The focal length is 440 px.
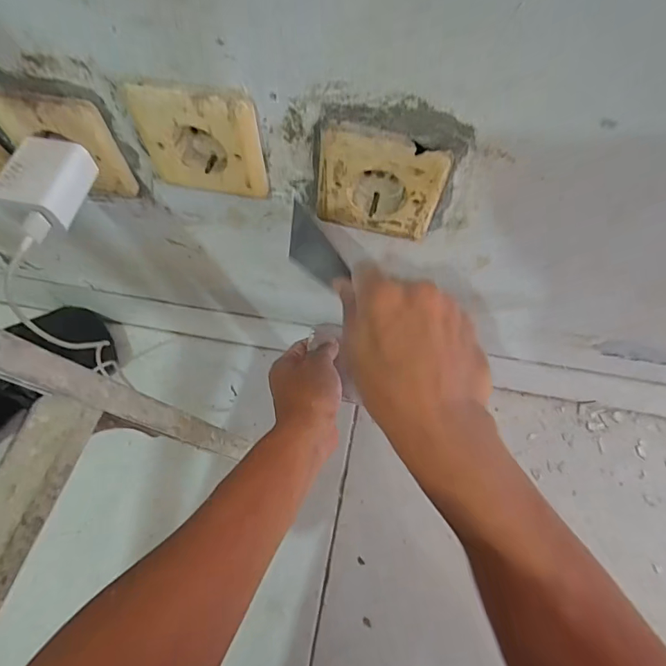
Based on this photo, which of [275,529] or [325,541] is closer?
[275,529]

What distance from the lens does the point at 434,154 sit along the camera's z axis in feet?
0.840

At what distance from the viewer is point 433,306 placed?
0.259m

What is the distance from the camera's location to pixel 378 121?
254 mm

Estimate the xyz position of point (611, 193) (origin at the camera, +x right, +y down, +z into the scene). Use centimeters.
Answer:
(16.9, -8.5, 26.8)

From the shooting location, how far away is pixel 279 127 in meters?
0.272

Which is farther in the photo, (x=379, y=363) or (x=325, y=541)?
(x=325, y=541)

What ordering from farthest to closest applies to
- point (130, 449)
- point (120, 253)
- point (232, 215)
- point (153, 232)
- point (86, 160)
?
point (130, 449) → point (120, 253) → point (153, 232) → point (232, 215) → point (86, 160)

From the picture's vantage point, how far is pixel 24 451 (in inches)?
10.57

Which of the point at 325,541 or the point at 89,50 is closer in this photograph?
the point at 89,50

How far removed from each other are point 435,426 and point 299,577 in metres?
0.321

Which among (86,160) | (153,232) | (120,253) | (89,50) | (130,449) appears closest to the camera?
(89,50)

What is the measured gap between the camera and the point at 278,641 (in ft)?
1.462

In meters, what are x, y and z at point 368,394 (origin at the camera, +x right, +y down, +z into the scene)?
(0.021, 0.036, 0.262)

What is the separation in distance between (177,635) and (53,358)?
0.553ft

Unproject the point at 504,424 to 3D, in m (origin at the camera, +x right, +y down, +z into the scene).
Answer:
(0.209, 0.112, 0.539)

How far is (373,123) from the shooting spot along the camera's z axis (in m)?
0.256

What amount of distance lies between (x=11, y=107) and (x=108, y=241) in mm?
154

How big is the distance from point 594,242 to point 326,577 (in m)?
0.408

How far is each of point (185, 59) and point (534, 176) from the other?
212mm

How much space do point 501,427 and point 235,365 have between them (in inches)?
13.47

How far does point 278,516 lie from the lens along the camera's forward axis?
1.028 feet

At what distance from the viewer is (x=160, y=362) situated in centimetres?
57.9
